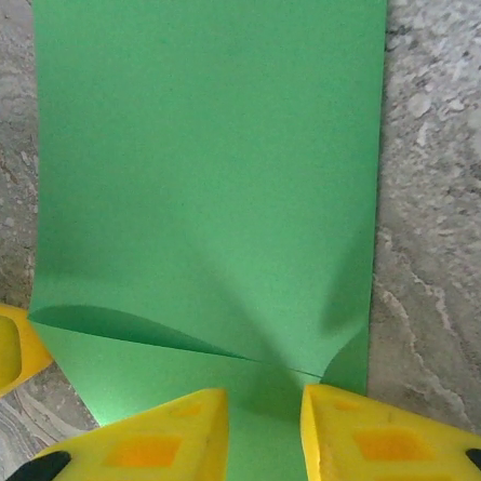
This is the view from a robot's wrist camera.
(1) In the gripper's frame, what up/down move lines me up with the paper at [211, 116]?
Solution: 58 mm up
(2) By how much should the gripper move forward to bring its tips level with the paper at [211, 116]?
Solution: 30 mm
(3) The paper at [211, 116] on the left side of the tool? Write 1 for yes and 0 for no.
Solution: 1
